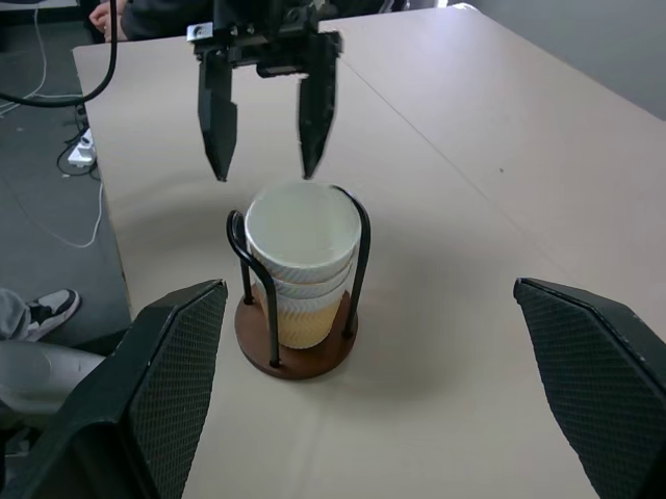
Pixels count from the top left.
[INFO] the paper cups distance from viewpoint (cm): 23.8
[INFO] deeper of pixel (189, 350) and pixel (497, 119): pixel (497, 119)
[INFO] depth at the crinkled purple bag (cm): no crinkled purple bag visible
